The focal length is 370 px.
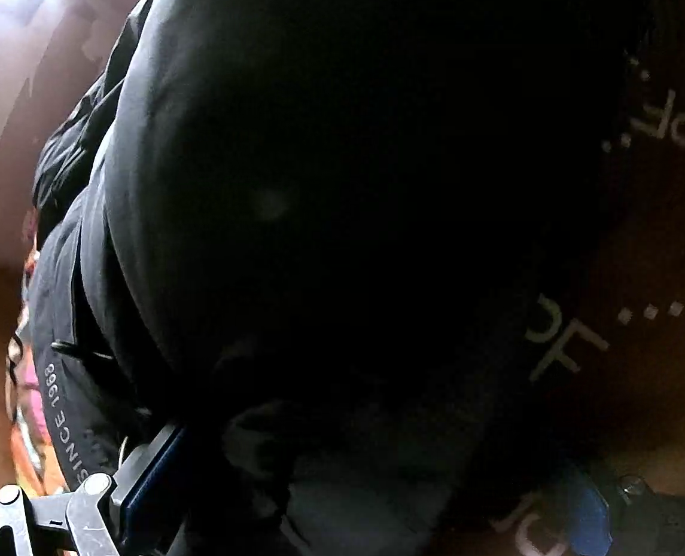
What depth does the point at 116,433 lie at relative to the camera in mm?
113

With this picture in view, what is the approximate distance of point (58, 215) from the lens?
0.214 meters

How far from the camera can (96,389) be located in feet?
0.376

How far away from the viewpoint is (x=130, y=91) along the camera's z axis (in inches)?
2.70
